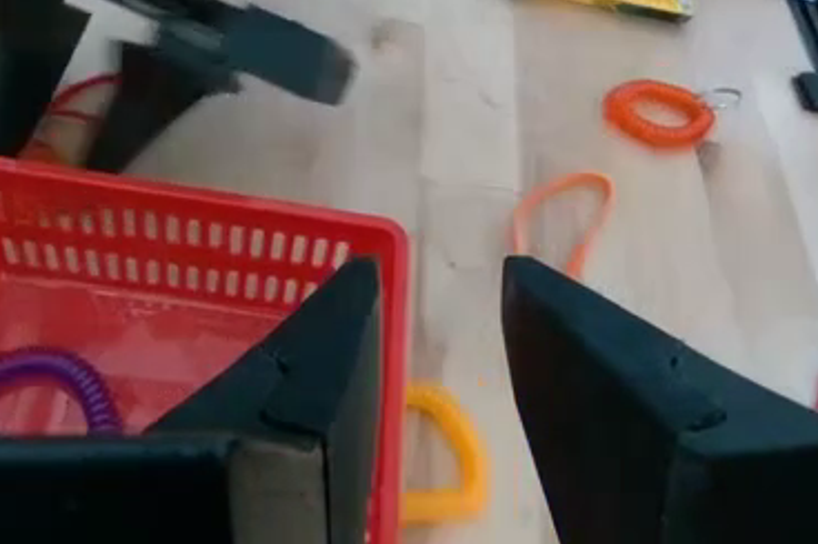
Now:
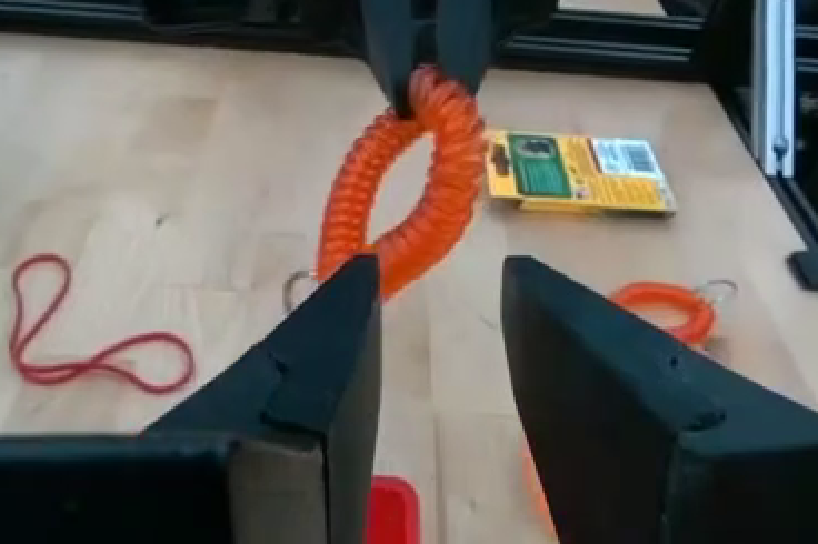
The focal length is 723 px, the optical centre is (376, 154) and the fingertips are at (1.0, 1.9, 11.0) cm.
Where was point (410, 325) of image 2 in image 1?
[405, 90]
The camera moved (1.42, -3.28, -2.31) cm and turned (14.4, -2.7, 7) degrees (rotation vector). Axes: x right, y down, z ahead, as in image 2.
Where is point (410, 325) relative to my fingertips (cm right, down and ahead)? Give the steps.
Same point in image 1: (405, 90)
Lens distortion: small
Without the rotation = (405, 90) rotated by (-14.4, 2.7, -7) degrees = (443, 267)
Shift in y = 267 − 325 = -58 px
Pixels from centre = 267 − 154 = 113 px
Depth = (focal length × move down − pixels from centre × move ahead) / shift = (723 × (-3.28) − 113 × (-2.31)) / (-58) = (-2371.44 − (-261.03)) / (-58) = -2110.41 / (-58) = 36.4 cm
Right of the camera = (x − centre x) × depth / focal length = (410 − 376) × 36.4 / 723 = 1.7 cm
Down from the camera = (y − centre y) × depth / focal length = (325 − 154) × 36.4 / 723 = 8.6 cm
From the fingertips = (right, down, depth) − fingertips = (1.7, 8.6, 36.4) − (1.0, 1.9, 11.0) = (0.7, 6.7, 25.4) cm
Between the fingers? no
